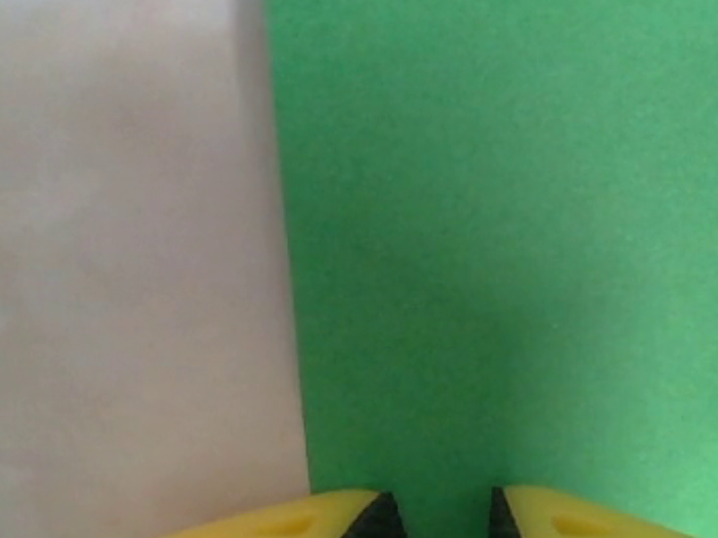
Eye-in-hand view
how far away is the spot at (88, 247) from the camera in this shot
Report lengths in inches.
About 2.9 in.
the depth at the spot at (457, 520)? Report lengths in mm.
Estimated at 88 mm.
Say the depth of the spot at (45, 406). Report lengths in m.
About 0.078 m.
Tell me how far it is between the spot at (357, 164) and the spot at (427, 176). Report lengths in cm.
I'd say 0.7 cm.
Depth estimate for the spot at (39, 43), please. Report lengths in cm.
The camera is 6.9 cm from the spot at (39, 43).
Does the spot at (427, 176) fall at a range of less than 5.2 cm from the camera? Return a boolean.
False
